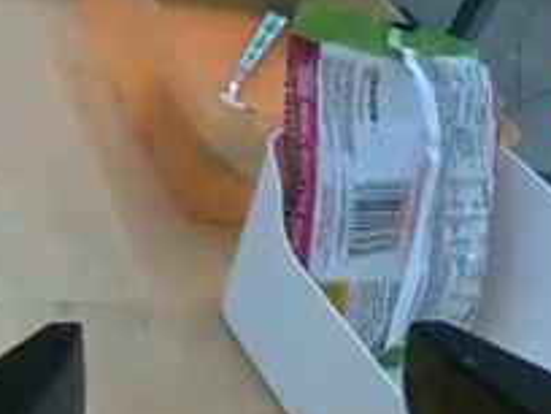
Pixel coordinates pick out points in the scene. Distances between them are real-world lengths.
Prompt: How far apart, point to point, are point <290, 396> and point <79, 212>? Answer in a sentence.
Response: Point <290, 396> and point <79, 212> sit about 0.13 m from each other.

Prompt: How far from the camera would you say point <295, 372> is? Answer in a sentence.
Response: Point <295, 372> has a depth from the camera of 0.33 m.

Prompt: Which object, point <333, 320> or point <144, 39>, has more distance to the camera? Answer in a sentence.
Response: Comparing point <333, 320> with point <144, 39>, the object at greater depth is point <144, 39>.

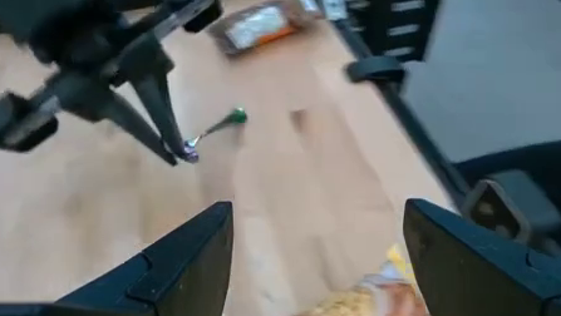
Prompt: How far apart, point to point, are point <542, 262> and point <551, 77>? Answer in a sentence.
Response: Point <542, 262> and point <551, 77> sit about 1.86 m from each other.

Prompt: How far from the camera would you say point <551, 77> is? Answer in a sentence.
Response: Point <551, 77> has a depth from the camera of 1.59 m.

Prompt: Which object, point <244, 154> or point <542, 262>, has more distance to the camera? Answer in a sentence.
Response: Comparing point <244, 154> with point <542, 262>, the object at greater depth is point <244, 154>.

